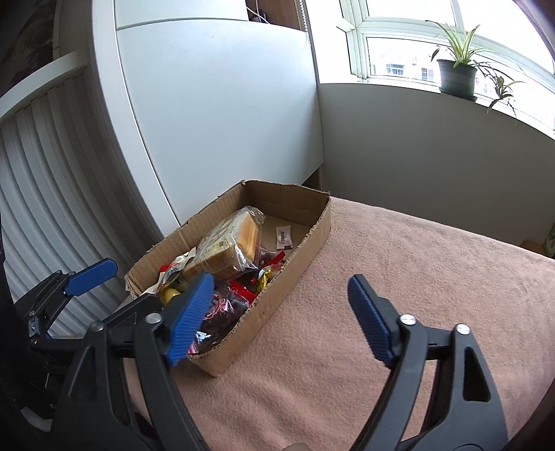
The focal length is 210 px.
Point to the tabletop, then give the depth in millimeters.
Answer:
[398, 277], 229 millimeters

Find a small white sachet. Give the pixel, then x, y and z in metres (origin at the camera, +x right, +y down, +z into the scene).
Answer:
(283, 238), at (0.007, 0.027, 0.308)

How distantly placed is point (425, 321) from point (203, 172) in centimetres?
41.3

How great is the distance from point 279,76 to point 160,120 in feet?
1.168

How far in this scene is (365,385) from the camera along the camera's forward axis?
0.139m

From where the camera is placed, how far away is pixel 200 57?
0.283 metres

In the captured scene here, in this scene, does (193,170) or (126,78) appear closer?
(126,78)

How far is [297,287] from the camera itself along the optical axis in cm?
24.9

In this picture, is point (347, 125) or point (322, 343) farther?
point (347, 125)

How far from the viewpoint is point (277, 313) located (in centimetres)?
22.2

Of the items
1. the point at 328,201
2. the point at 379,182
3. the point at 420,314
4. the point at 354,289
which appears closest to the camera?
the point at 354,289

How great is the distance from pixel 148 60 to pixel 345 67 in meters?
1.179

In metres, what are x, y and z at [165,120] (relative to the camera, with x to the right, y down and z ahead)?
(-0.178, -0.156, 0.279)

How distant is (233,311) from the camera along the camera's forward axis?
0.182 m

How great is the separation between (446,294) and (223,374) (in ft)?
0.885

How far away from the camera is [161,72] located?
0.238 m

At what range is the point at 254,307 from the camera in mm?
169

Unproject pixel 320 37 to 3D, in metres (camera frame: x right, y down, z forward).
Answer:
(0.154, -0.668, 0.563)

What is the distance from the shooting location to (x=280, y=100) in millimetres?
505
